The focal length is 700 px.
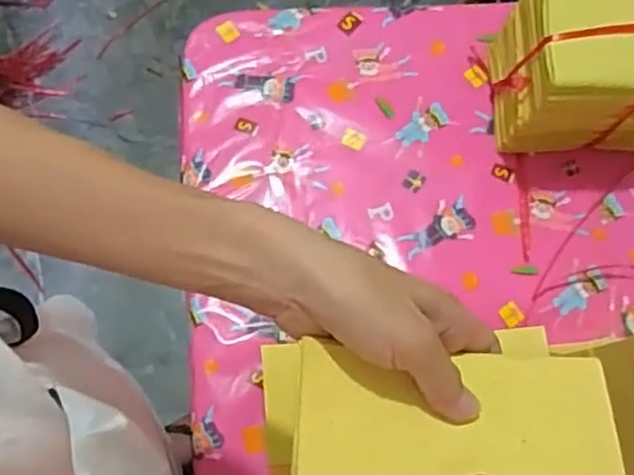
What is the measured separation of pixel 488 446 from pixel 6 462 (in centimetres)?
21.6

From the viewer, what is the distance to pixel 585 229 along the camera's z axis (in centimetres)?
68.7

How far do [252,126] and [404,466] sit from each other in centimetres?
43.7

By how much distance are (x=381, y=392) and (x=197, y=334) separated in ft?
1.06

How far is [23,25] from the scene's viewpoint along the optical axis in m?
1.50

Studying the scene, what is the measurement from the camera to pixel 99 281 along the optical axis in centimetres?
136.5

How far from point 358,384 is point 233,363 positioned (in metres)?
0.32

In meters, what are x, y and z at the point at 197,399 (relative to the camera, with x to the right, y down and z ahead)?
(-0.106, 0.144, 0.607)

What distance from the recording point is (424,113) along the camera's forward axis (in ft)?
2.32

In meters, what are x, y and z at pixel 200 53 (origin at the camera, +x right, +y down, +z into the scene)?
(-0.118, -0.186, 0.709)

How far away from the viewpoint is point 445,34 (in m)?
0.73

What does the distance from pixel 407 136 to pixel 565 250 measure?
18.8 centimetres

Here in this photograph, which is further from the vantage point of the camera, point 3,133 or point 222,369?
point 222,369

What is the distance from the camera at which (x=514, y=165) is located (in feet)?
2.29

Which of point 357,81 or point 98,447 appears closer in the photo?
point 98,447

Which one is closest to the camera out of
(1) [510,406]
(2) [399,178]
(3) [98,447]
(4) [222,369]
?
(1) [510,406]

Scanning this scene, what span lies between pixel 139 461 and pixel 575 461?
0.28 meters

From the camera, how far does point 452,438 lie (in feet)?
1.09

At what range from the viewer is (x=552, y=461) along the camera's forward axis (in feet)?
1.10

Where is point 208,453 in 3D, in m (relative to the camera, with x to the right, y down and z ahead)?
(-0.094, 0.189, 0.595)

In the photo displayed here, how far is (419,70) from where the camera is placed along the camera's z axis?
718 mm

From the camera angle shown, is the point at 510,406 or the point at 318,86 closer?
the point at 510,406

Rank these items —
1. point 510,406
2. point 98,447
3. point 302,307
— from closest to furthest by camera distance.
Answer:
point 302,307 → point 510,406 → point 98,447
